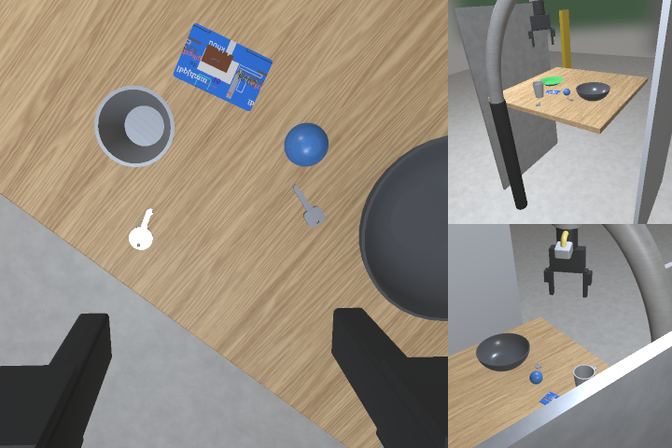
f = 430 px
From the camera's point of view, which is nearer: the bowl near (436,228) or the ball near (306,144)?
The ball
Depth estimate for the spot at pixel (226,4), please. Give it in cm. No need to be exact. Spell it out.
Forty-one centimetres
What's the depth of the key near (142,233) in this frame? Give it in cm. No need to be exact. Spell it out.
Forty-six centimetres
